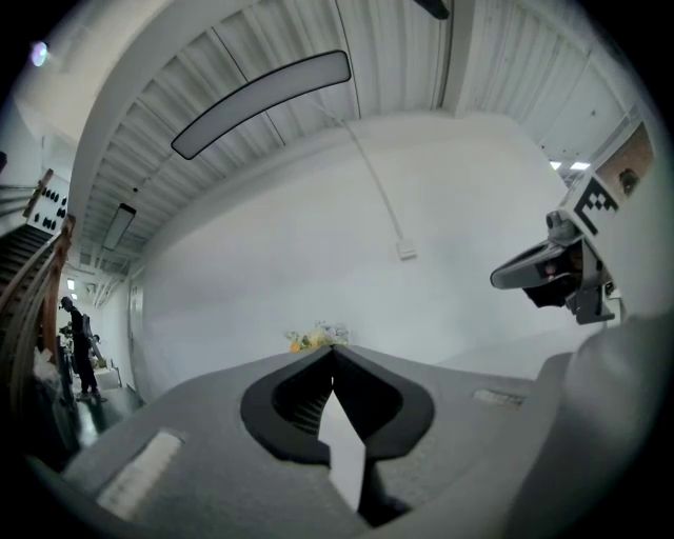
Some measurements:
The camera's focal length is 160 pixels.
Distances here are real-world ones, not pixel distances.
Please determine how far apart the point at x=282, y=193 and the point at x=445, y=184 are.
112.3 cm
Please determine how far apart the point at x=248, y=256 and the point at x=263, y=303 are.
36.1 cm
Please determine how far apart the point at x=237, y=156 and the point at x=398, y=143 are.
145.8 cm
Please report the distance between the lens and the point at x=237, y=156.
122.8 cm
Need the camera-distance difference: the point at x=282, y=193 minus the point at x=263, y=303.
18.0 cm
